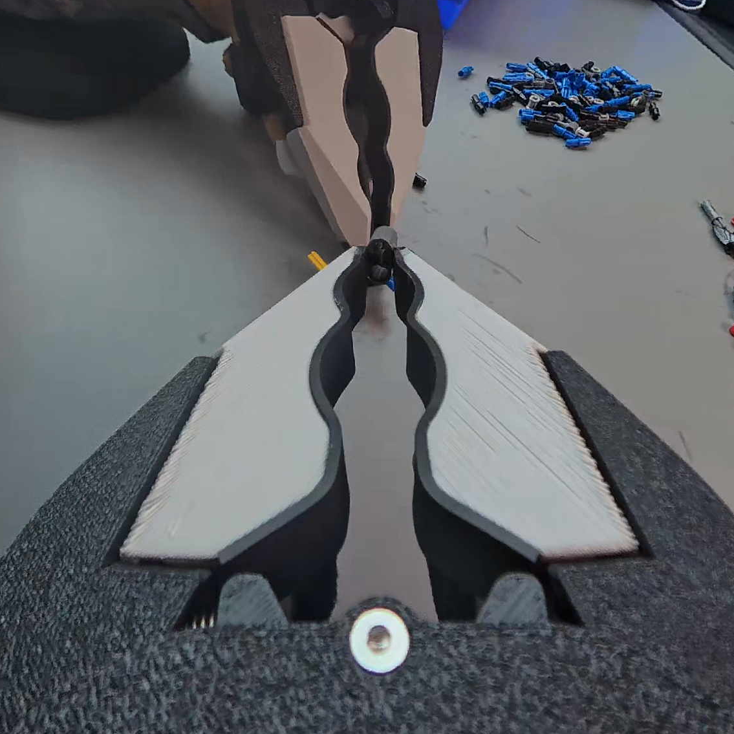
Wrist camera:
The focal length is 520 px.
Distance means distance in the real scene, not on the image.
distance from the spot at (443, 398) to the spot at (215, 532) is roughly 4 centimetres
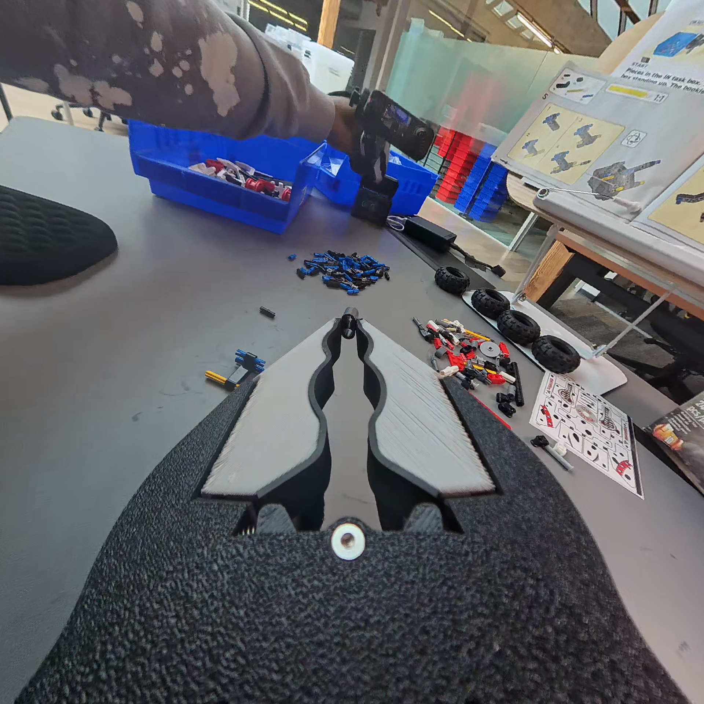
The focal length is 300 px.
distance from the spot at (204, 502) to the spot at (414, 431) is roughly 5 centimetres
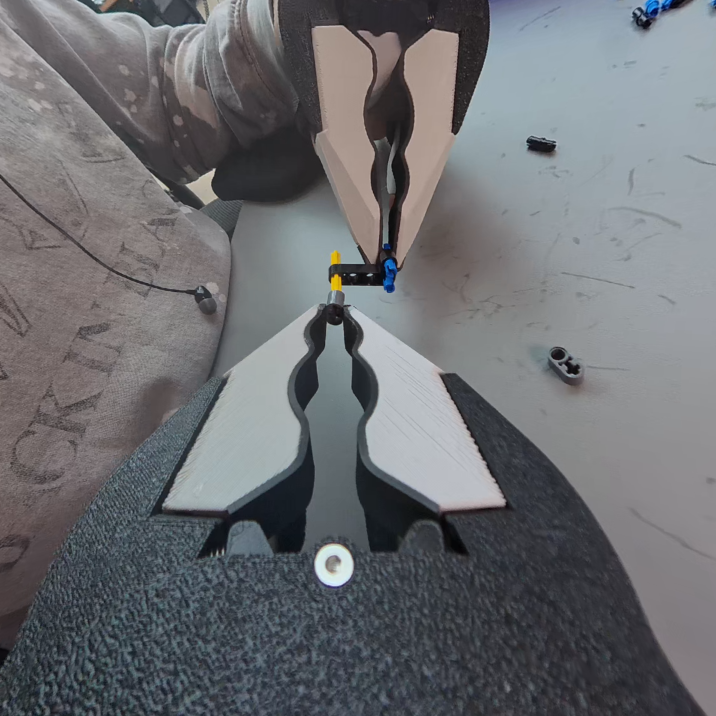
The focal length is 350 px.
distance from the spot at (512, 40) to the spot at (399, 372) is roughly 30 centimetres
